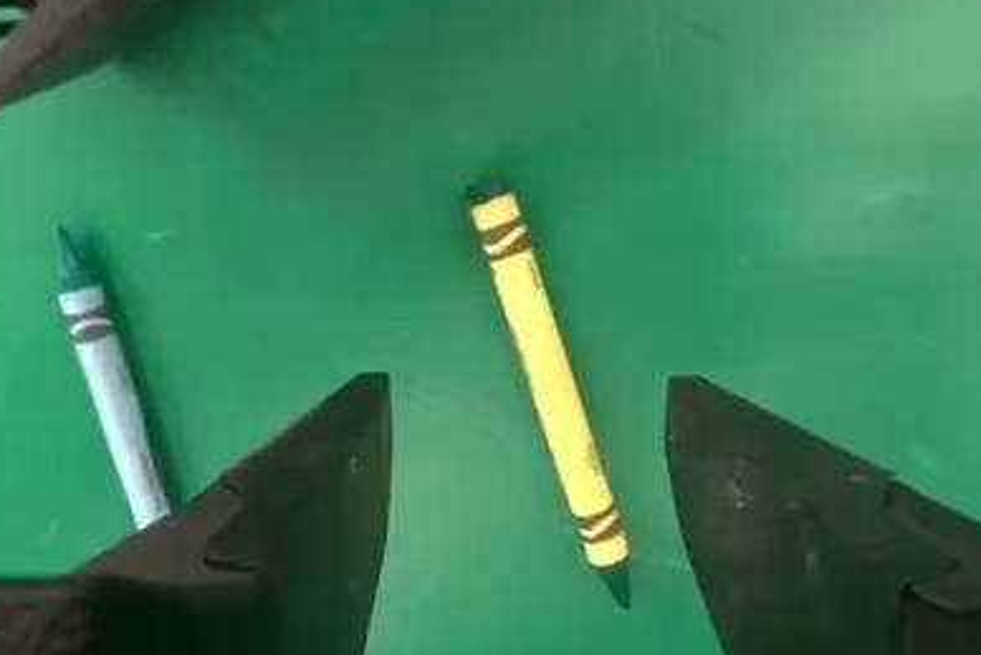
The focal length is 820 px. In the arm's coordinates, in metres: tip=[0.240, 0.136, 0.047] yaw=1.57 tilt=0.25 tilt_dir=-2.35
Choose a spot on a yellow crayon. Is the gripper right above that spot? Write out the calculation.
Yellow crayon: at (549, 388)
Spot straight below the gripper: (556, 324)
Error right in the picture ≈ -0.001 m
Error up in the picture ≈ -0.012 m
Picture right, in the arm's axes = (cos(yaw), sin(yaw)) = (cos(1.57), sin(1.57)) = (0.001, 1.000)
Picture up, in the arm's axes = (-sin(yaw), cos(yaw)) = (-1.000, 0.001)
Move = error right × picture right + error up × picture up = -0.001 × (0.001, 1.000) + (-0.012) × (-1.000, 0.001) = (0.012, -0.001) m
Target = tip + move = (0.240, 0.136) + (0.012, -0.001) = (0.252, 0.135) m
Distance to move = √(0.012² + (-0.001)²) = 0.012 m
Lined up (within 0.02 m)? 0.012 < 0.02, so yes
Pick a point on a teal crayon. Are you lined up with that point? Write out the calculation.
Teal crayon: at (107, 373)
Spot straight below the gripper: (556, 324)
Error right in the picture ≈ -0.097 m
Error up in the picture ≈ -0.015 m
Picture right, in the arm's axes = (cos(yaw), sin(yaw)) = (cos(1.57), sin(1.57)) = (0.001, 1.000)
Picture up, in the arm's axes = (-sin(yaw), cos(yaw)) = (-1.000, 0.001)
Move = error right × picture right + error up × picture up = -0.097 × (0.001, 1.000) + (-0.015) × (-1.000, 0.001) = (0.015, -0.097) m
Target = tip + move = (0.240, 0.136) + (0.015, -0.097) = (0.255, 0.039) m
Distance to move = √(0.015² + (-0.097)²) = 0.098 m
Lined up (within 0.02 m)? 0.098 ≥ 0.02, so no
